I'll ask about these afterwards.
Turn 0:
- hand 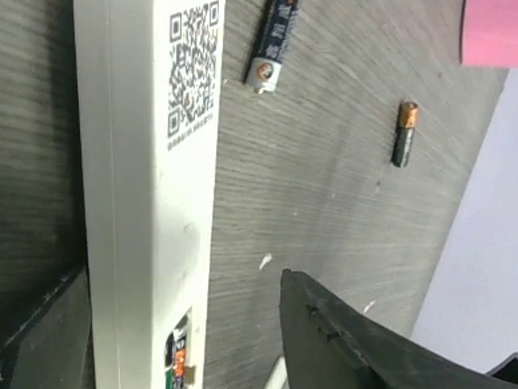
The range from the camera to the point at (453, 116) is 51.3 cm.
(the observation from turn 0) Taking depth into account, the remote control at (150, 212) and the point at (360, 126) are 20.1 cm apart.
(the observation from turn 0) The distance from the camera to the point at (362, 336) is 10.0 cm.
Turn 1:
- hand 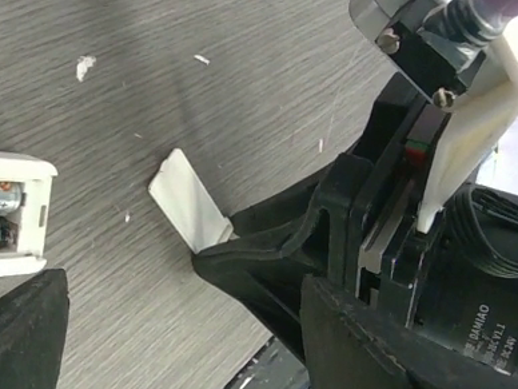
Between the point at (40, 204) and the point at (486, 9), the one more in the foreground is the point at (486, 9).
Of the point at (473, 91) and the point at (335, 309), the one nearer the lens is the point at (335, 309).
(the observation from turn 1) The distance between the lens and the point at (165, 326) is 26.3 cm.
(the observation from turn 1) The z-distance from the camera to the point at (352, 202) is 16.9 cm.
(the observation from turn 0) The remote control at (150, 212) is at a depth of 12.6 cm.
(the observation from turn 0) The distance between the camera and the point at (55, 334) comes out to 10.7 cm.
